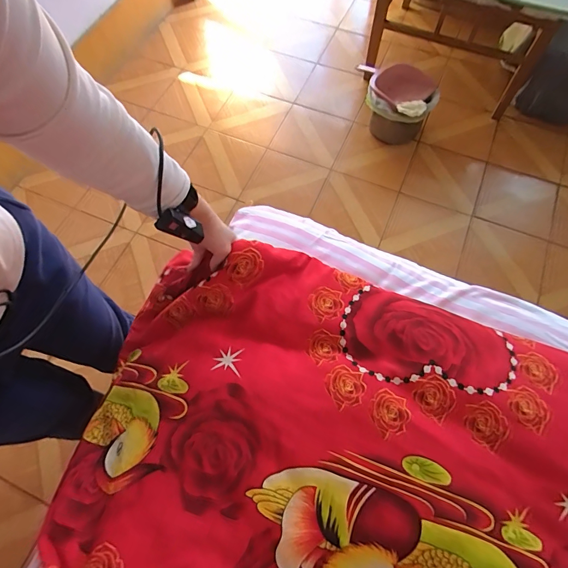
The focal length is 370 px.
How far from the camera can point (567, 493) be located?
556mm

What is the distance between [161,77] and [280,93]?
543mm

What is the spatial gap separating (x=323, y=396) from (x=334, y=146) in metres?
1.234

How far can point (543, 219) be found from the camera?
1.473 m

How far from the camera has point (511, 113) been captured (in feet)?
5.529

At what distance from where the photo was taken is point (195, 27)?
5.829 feet

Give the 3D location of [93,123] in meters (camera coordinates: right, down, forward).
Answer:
(-0.179, -0.151, 0.348)

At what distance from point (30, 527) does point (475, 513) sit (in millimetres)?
1175

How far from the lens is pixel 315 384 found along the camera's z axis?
0.606m

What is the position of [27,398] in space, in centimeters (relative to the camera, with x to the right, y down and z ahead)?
(-43.4, 19.4, 62.8)

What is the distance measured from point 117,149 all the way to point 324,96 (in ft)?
4.955

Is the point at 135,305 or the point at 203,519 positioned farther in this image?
the point at 135,305

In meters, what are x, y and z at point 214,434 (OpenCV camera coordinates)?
(-0.108, 0.234, 0.578)

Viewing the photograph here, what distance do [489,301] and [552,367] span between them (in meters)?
0.185

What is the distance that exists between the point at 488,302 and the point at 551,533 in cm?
41.0

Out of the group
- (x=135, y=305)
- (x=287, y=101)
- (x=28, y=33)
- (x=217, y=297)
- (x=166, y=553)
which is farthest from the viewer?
(x=287, y=101)

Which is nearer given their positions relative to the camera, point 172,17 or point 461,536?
point 461,536

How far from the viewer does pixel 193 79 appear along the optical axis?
1655mm

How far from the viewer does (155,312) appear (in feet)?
2.401

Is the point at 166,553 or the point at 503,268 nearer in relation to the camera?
the point at 166,553

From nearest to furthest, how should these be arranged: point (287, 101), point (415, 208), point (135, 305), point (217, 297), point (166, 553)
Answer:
point (166, 553)
point (217, 297)
point (135, 305)
point (415, 208)
point (287, 101)

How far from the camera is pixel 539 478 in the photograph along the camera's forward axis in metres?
0.563

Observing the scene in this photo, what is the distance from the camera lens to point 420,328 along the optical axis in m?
0.661
